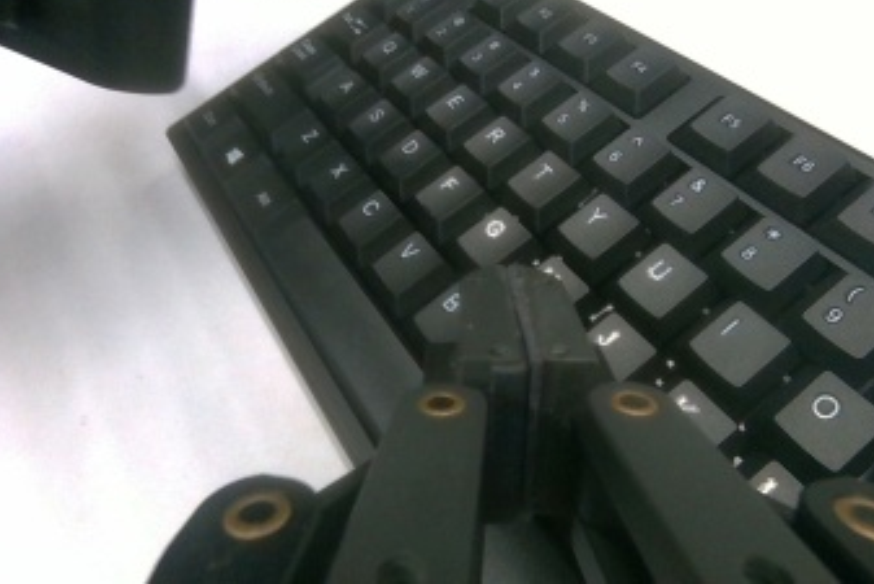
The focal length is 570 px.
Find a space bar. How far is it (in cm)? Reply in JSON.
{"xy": [374, 369], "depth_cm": 12.4}
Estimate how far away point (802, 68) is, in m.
0.164
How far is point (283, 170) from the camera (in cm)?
16.7
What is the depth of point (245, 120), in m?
0.183
